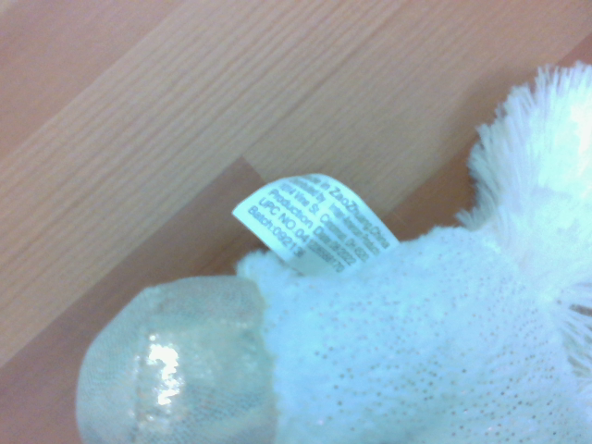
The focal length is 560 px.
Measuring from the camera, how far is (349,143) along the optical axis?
0.257 meters

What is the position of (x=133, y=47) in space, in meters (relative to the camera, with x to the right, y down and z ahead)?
(-0.071, -0.073, 0.244)

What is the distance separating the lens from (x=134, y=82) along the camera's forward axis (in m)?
0.245

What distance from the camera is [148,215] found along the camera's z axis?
248mm

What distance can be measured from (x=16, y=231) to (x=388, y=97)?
0.174 meters

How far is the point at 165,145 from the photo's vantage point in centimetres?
24.7

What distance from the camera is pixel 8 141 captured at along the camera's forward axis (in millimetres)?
239

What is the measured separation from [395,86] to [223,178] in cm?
9.0

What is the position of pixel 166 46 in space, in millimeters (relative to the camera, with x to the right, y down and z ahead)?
(-57, -74, 246)

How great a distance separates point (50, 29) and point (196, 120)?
7.1 centimetres

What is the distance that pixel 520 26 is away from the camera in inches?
10.44

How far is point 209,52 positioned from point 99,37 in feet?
0.153

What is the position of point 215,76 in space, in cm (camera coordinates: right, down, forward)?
(-3.6, -6.2, 24.9)

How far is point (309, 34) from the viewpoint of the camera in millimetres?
254

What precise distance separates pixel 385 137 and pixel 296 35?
61mm

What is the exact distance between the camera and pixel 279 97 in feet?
0.830

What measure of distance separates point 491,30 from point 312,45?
0.085 meters

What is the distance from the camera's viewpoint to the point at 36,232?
242 mm
